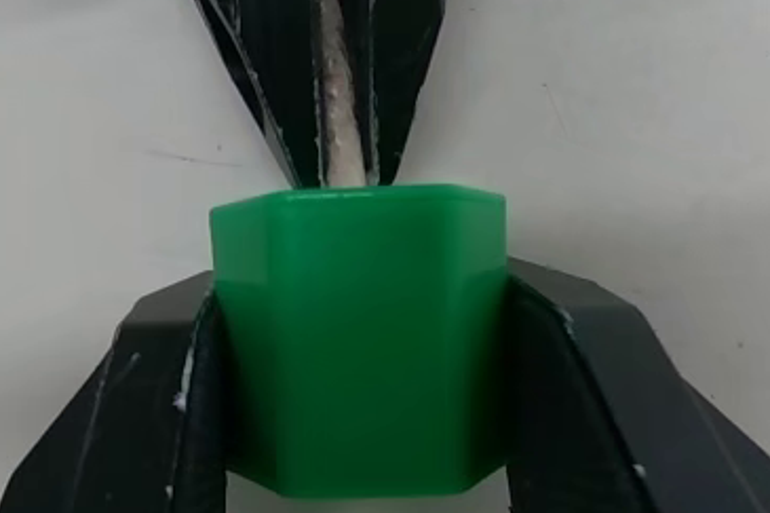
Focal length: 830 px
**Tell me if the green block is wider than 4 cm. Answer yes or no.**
no

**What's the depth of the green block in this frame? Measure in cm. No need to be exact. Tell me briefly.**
I'd estimate 8 cm.

